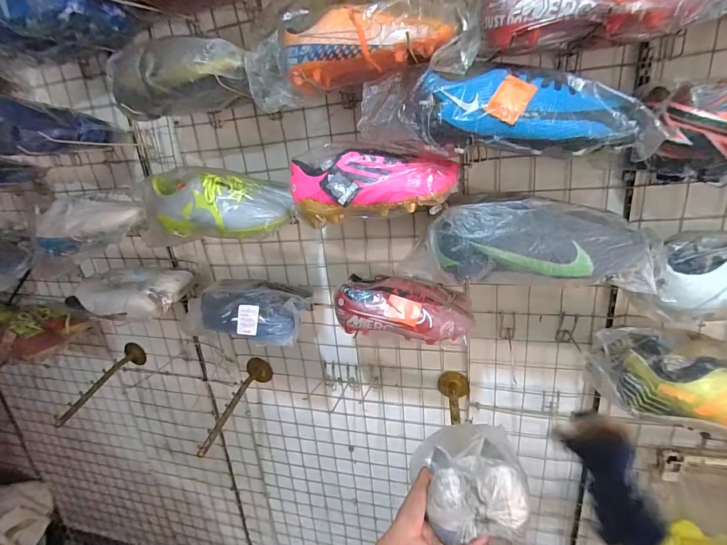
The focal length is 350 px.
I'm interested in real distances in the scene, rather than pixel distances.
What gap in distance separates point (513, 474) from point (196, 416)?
3.192 feet

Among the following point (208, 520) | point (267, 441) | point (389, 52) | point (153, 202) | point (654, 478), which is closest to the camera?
point (389, 52)

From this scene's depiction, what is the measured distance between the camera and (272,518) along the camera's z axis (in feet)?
3.798

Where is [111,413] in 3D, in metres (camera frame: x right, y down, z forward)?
(-0.875, 0.488, 1.213)

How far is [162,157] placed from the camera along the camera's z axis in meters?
0.776

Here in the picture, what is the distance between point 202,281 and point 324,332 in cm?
31.6

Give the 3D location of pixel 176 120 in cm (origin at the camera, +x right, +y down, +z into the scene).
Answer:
(-39.2, -31.7, 73.0)

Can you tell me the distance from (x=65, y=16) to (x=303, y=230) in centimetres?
49.3

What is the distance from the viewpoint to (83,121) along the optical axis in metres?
0.678

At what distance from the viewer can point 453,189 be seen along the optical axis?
481mm

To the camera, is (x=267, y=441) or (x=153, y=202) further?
(x=267, y=441)

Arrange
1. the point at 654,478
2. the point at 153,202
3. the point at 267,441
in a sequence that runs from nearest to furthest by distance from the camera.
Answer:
the point at 153,202
the point at 654,478
the point at 267,441

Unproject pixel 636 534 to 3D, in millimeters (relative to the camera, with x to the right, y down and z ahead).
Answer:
(334, 320, 427)

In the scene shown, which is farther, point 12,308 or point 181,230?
point 12,308

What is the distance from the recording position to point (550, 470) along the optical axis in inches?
31.85

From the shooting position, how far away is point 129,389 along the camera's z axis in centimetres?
111.0

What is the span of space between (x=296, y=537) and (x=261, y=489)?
0.218 meters

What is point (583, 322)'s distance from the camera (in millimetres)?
667

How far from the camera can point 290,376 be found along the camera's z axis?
925 millimetres

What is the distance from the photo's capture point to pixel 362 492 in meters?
1.006

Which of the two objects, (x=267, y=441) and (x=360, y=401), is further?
(x=267, y=441)

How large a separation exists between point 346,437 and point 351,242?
0.548m

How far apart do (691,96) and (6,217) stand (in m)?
1.520
